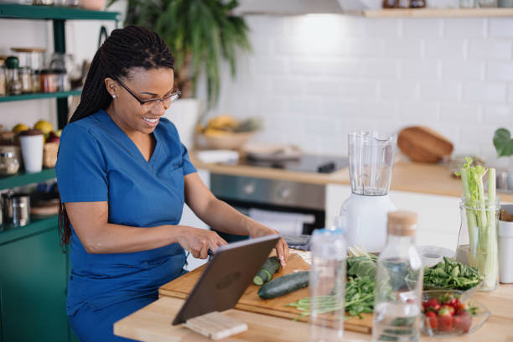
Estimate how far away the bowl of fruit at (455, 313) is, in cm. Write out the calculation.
Opposite edges: (422, 313), (489, 313)
Actual size ≈ 16.4 cm
Size in the image = 489 - 422 = 67 px
Focal length ≈ 620 px
Distance from the camera = focal length * actual size / size in the image = 620 * 16.4 / 67 = 151.8 cm
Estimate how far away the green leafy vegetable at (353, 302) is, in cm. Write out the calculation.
Opposite edges: (288, 304), (373, 306)
Actual size ≈ 22.0 cm
Size in the image = sqrt((373 - 288)^2 + (306 - 304)^2) = 85 px
Distance from the camera = focal length * actual size / size in the image = 620 * 22.0 / 85 = 160.5 cm
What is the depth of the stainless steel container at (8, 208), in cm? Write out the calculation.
Opposite edges: (7, 189), (7, 224)
Actual size ≈ 16.2 cm
Size in the image = 224 - 189 = 35 px
Distance from the camera = focal length * actual size / size in the image = 620 * 16.2 / 35 = 287.0 cm
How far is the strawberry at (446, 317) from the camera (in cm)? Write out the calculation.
Opposite edges: (445, 305), (446, 331)
Actual size ≈ 6.1 cm
Size in the image = sqrt((446 - 445)^2 + (331 - 305)^2) = 26 px
Distance from the camera = focal length * actual size / size in the image = 620 * 6.1 / 26 = 145.5 cm
